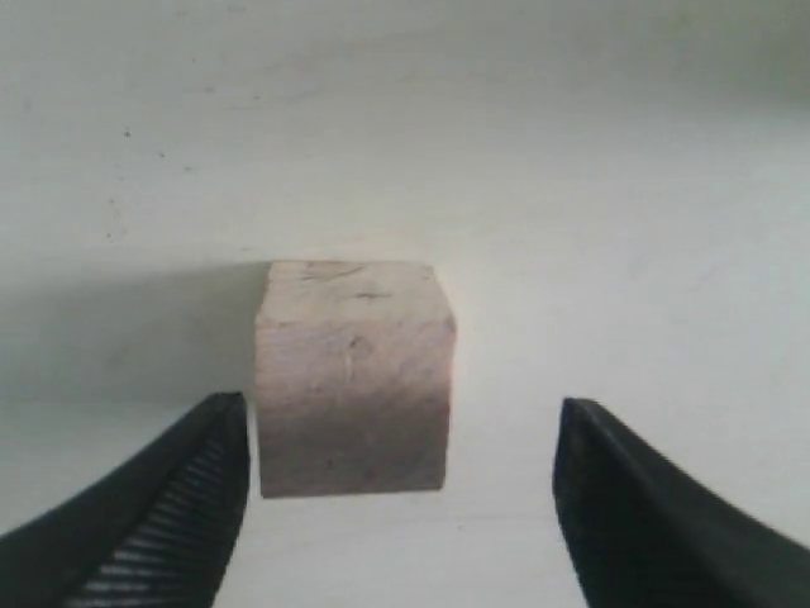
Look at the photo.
how wide the small wood cube at 356,378 is?
A) 3.7 centimetres
B) 1.9 centimetres
Answer: A
How long is the small wood cube at 356,378 please?
A) 2.7 centimetres
B) 10.2 centimetres
C) 5.3 centimetres
Answer: C
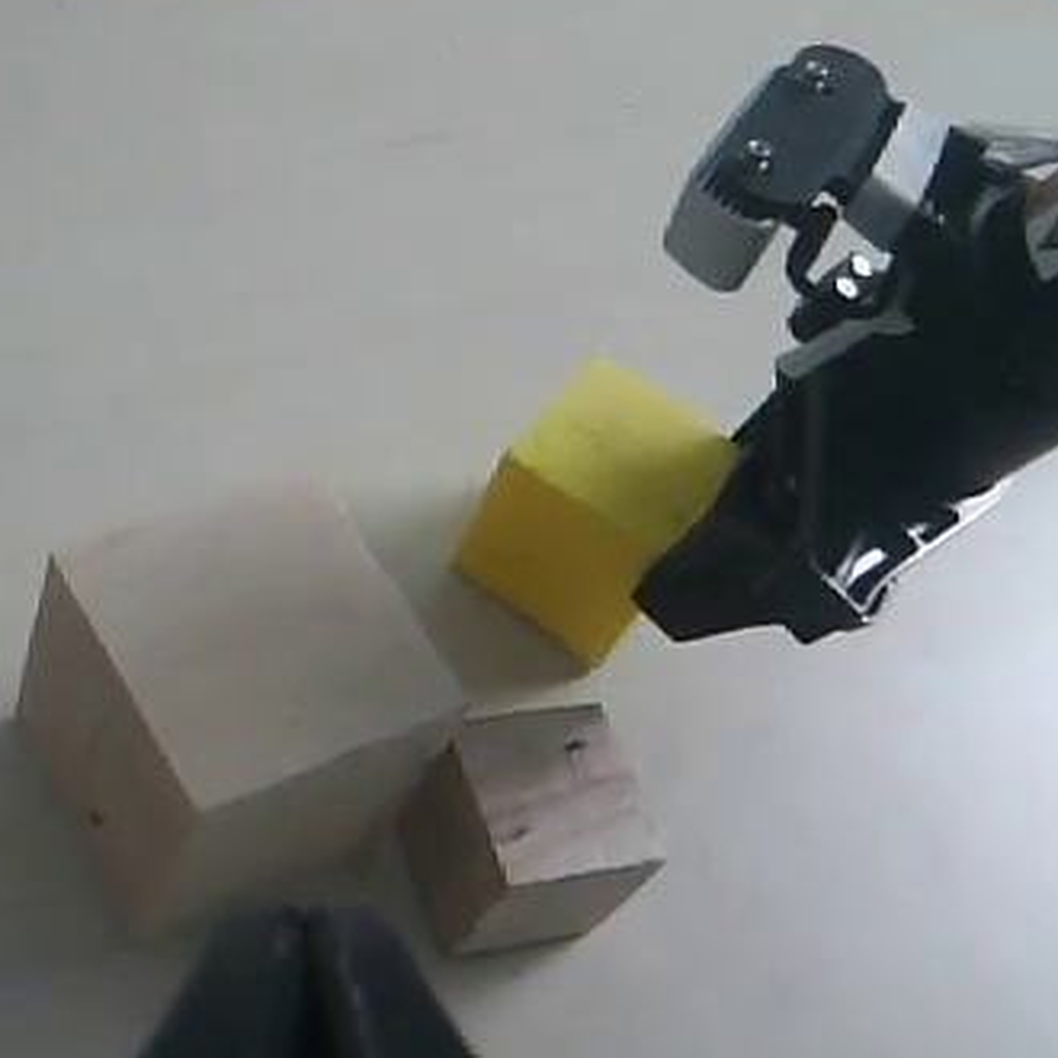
how wide the medium cube at 533,828 is?
A) 6.8 centimetres
B) 14.6 centimetres
Answer: A
